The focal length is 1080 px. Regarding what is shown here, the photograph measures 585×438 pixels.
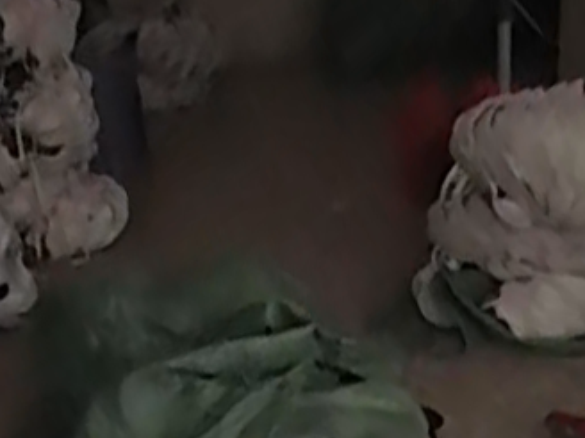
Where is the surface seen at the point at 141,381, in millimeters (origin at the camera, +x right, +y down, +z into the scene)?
(-164, 177, 1170)

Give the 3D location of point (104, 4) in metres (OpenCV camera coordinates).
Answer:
(-0.433, -0.494, 2.471)

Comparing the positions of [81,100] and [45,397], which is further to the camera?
[81,100]

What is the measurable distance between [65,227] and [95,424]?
0.687 m

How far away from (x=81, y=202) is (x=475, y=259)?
65.7cm

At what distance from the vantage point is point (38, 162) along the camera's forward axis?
1.760 meters

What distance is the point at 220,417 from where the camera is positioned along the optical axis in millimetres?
1165

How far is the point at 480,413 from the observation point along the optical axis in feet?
5.018

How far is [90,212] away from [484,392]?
0.708 m

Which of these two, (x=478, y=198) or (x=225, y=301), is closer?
(x=225, y=301)

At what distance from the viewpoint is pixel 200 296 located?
1.290m

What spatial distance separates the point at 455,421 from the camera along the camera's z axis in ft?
4.949

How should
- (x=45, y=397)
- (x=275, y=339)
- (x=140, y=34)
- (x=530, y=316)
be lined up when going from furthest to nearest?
(x=140, y=34), (x=530, y=316), (x=45, y=397), (x=275, y=339)

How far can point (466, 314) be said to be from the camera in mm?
1709

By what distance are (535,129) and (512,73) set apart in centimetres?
114.6

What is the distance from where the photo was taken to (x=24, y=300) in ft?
5.428

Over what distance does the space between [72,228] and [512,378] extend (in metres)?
0.752

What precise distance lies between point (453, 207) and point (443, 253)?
0.083 metres

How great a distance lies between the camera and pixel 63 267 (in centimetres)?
183.9

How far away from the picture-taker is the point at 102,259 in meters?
1.841

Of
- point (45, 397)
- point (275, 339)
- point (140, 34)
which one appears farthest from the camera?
point (140, 34)

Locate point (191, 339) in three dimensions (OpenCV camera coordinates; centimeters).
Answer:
(-12.1, 14.5, 129.6)
